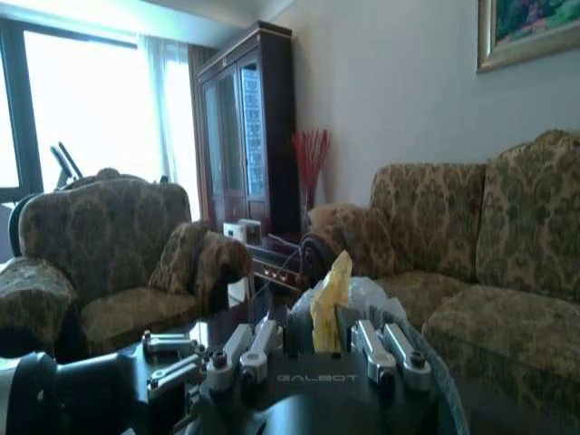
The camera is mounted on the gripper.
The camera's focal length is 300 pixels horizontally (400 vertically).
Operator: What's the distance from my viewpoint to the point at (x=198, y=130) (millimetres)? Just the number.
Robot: 4139
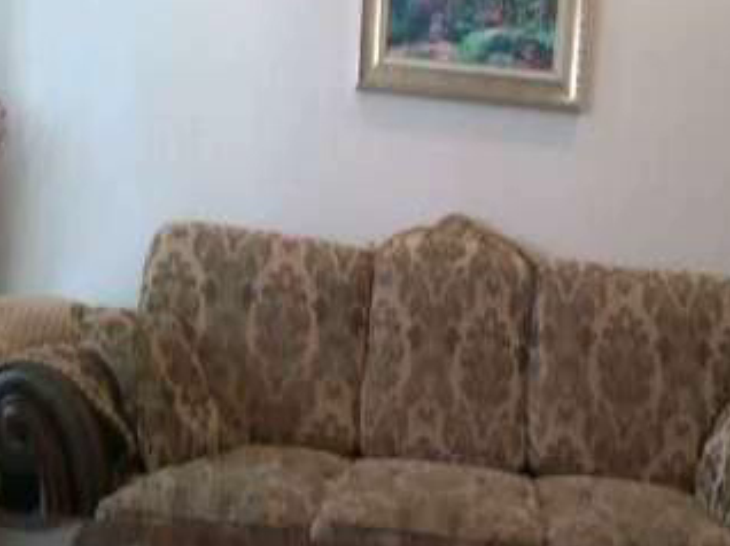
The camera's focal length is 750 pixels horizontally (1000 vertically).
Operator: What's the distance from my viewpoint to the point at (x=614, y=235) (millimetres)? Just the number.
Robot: 2546
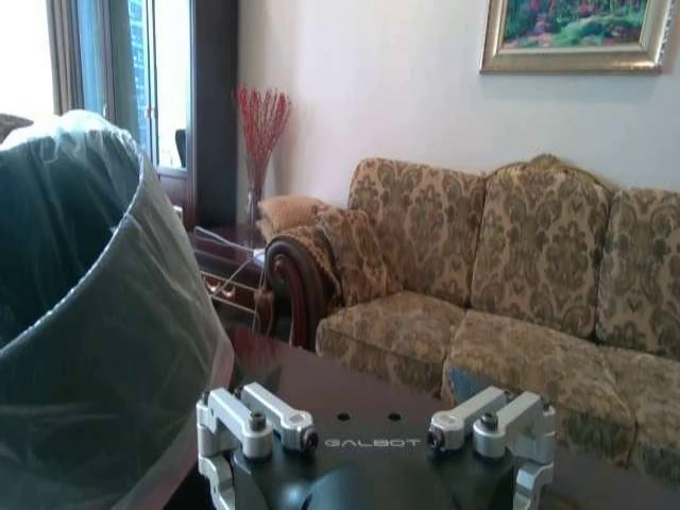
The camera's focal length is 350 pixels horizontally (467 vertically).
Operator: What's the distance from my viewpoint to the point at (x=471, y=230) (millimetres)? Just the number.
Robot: 1722
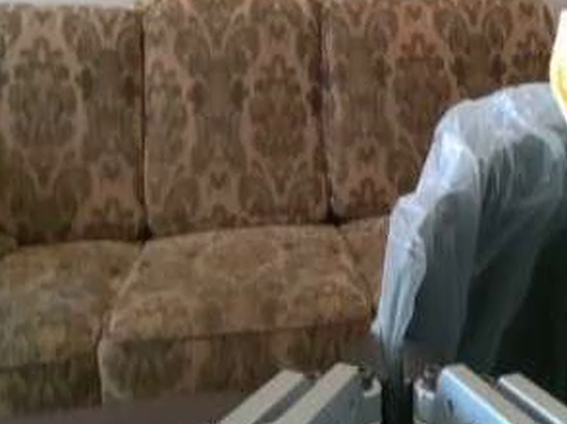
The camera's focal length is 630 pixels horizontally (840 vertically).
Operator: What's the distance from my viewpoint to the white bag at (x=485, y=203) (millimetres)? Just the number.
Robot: 256
